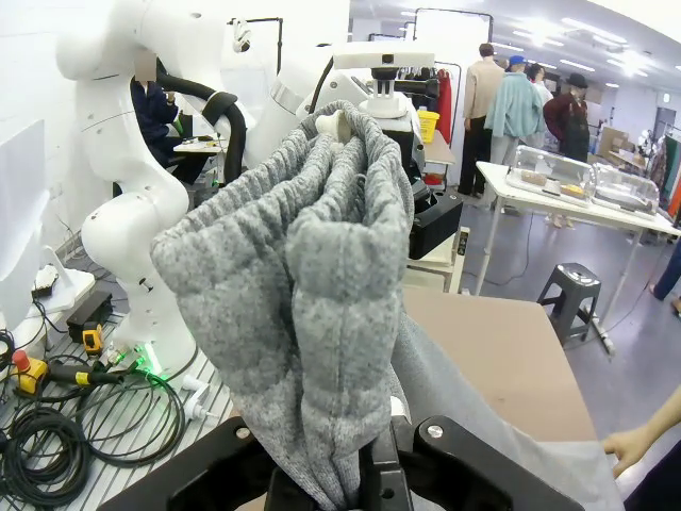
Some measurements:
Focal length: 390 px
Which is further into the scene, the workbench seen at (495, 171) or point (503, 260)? point (503, 260)
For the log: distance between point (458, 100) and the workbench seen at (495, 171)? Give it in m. 2.50 m
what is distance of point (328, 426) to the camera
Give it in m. 0.07 m
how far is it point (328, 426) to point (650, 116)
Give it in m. 6.66 m
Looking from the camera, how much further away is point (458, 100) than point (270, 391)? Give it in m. 3.88 m
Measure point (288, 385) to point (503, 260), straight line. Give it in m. 3.13 m
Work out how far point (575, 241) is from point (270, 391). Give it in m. 4.07 m
